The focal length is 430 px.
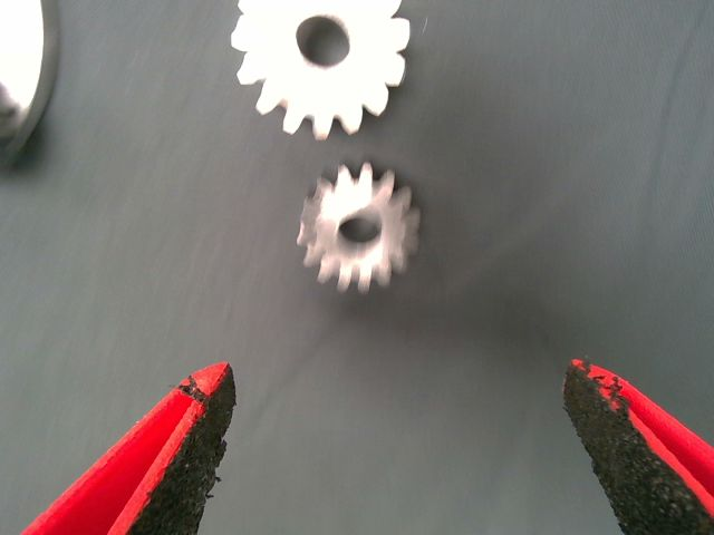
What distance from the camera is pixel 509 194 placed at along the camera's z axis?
0.174 m

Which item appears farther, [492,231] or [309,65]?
[492,231]

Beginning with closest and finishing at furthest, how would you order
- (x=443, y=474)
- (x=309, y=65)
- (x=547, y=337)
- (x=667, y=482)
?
1. (x=667, y=482)
2. (x=309, y=65)
3. (x=547, y=337)
4. (x=443, y=474)

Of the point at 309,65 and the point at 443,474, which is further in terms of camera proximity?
the point at 443,474

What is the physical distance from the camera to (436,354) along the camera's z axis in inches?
7.98

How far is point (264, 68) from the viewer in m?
0.128

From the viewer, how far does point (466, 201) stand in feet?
0.574

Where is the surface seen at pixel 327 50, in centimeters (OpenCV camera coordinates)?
(-1.2, -6.8, 13.7)

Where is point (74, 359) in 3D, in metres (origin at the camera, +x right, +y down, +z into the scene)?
(-0.135, 0.046, 0.198)

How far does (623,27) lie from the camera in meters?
0.146

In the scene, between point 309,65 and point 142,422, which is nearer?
point 142,422

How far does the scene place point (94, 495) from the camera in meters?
0.063

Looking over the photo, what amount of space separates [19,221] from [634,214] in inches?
9.86

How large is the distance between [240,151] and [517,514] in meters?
0.246

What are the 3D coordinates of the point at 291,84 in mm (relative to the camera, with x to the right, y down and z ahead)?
(-22, -53, 129)

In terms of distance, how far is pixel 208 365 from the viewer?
0.201 metres

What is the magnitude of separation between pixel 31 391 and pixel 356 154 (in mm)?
192

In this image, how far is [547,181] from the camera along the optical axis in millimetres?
171

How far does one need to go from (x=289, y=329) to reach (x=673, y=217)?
0.170 m

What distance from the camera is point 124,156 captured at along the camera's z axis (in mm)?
163

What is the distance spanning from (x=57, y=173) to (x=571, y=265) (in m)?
0.213

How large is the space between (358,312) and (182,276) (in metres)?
0.078

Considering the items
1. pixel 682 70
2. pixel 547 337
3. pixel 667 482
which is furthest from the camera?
pixel 547 337
